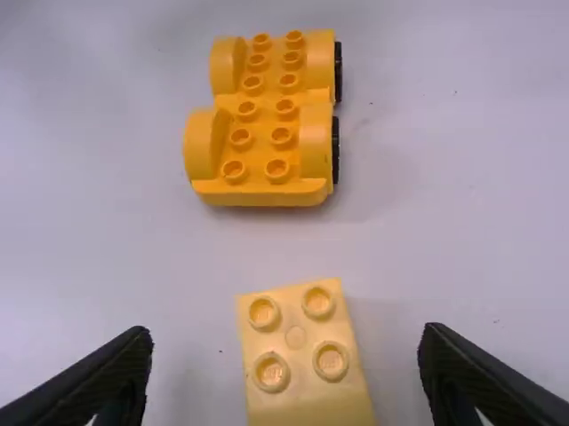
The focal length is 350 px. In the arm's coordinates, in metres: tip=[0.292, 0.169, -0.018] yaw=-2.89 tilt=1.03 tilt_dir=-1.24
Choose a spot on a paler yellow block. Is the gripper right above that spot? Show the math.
Paler yellow block: at (305, 381)
Going straight down, the gripper lands at: (289, 346)
Error right in the image ≈ 0.005 m
Error up in the image ≈ -0.009 m
Image right, in the arm's axes = (cos(yaw), sin(yaw)) = (cos(-2.89), sin(-2.89)) = (-0.969, -0.249)
Image up, in the arm's axes = (-sin(yaw), cos(yaw)) = (0.249, -0.969)
Move = error right × image right + error up × image up = 0.005 × (-0.969, -0.249) + (-0.009) × (0.249, -0.969) = (-0.007, 0.007) m
New position = tip + move = (0.292, 0.169) + (-0.007, 0.007) = (0.285, 0.176) m
Length of the move = √((-0.007)² + 0.007²) = 0.010 m
Lined up (within 0.02 m)? 0.010 < 0.02, so yes
